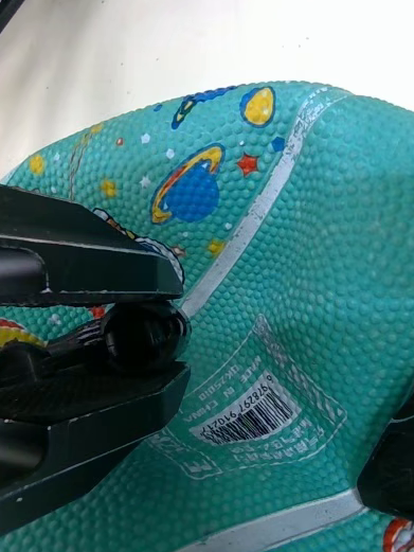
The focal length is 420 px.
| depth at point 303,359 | 10.1 cm |
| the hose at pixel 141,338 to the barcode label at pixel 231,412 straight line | 3.4 cm |
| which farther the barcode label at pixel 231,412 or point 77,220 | the barcode label at pixel 231,412 |
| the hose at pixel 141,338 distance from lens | 8.9 cm |
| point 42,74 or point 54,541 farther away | point 42,74 |
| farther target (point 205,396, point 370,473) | point 205,396 |
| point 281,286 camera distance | 10.6 cm |
